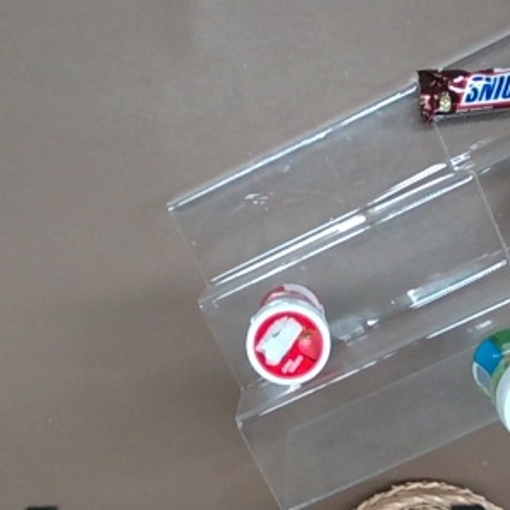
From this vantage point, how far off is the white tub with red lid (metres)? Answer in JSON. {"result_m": 0.403}
